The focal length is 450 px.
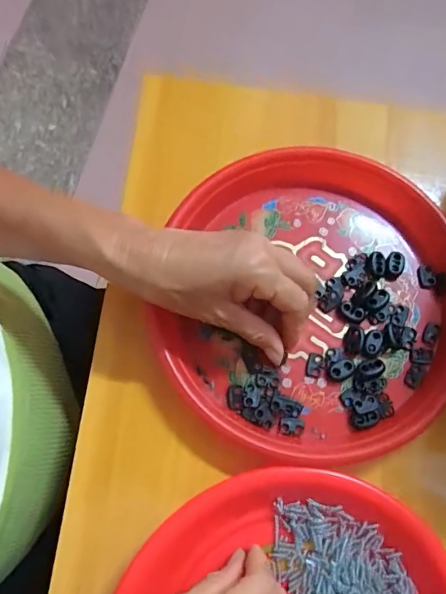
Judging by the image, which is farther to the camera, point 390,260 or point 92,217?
point 390,260

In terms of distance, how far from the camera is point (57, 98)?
3.355 feet

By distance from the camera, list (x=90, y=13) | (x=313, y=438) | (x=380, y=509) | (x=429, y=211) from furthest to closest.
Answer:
1. (x=90, y=13)
2. (x=429, y=211)
3. (x=313, y=438)
4. (x=380, y=509)

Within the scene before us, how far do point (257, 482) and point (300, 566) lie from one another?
0.064m

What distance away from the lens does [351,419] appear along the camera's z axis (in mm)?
320

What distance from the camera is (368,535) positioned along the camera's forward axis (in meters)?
0.289

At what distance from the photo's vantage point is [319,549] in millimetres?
288

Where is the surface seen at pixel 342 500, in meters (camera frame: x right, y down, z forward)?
(0.082, 0.139, 0.290)

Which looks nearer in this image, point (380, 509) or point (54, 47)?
point (380, 509)

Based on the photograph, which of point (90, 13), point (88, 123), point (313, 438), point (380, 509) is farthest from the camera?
point (90, 13)

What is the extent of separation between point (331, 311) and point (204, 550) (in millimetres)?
191

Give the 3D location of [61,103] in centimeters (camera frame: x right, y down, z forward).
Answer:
(-33.2, -40.5, 102.0)

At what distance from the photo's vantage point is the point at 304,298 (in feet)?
0.982

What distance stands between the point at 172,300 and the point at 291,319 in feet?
0.261

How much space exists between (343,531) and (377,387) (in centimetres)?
10.3

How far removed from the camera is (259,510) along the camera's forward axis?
0.296 m

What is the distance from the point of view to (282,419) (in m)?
0.318

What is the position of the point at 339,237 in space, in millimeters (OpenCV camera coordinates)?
(99, -48, 367)

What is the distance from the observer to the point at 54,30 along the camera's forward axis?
3.668 feet

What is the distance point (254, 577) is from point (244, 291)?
0.546ft

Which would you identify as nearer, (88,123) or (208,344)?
(208,344)

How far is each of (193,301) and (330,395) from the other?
0.421 ft

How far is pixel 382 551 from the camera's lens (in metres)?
0.288
